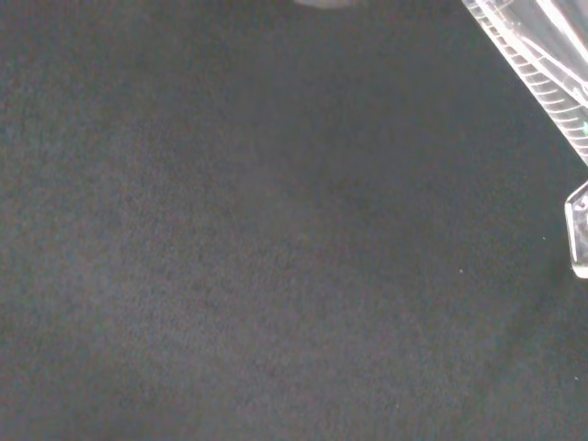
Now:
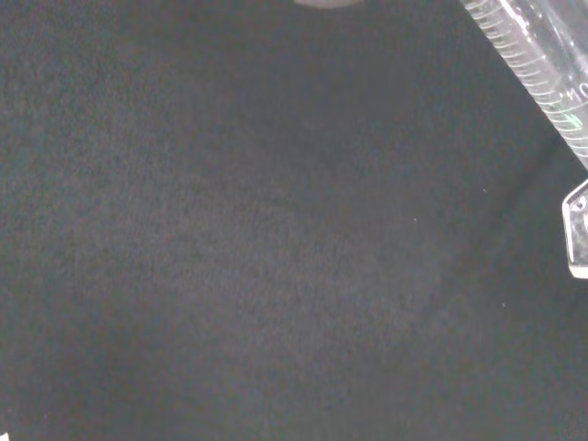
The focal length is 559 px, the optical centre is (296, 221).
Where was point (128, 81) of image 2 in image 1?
[142, 117]
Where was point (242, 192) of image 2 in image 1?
[260, 236]
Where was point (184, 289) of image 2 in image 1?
[196, 345]
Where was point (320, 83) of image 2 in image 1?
[345, 117]
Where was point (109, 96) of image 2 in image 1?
[123, 132]
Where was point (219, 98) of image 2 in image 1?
[236, 134]
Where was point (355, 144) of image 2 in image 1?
[386, 184]
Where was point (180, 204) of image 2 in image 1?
[194, 248]
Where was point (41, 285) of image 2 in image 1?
[46, 334]
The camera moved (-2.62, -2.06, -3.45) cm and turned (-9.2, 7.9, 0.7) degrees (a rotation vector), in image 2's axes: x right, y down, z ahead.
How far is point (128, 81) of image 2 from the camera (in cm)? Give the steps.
In image 1: (142, 117)
Lens distortion: small
Without the rotation = (142, 117) rotated by (9.2, -7.9, -0.7) degrees = (44, 15)
Shift in x = 44 - 128 = -84 px
Pixels from centre = 44 - 296 = -252 px
Depth = (focal length × move right - pixels from centre × move ahead) / shift = (559 × (-2.62) - (-252) × (-3.45)) / (-84) = (-1464.58 - 869.4) / (-84) = -2333.98 / (-84) = 27.8 cm
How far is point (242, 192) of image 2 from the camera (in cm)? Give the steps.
In image 1: (260, 236)
Lens distortion: small
Without the rotation = (260, 236) rotated by (9.2, -7.9, -0.7) degrees = (180, 146)
Shift in x = 180 - 242 = -62 px
Pixels from centre = 180 - 296 = -116 px
Depth = (focal length × move right - pixels from centre × move ahead) / shift = (559 × (-2.62) - (-116) × (-3.45)) / (-62) = (-1464.58 - 400.2) / (-62) = -1864.78 / (-62) = 30.1 cm
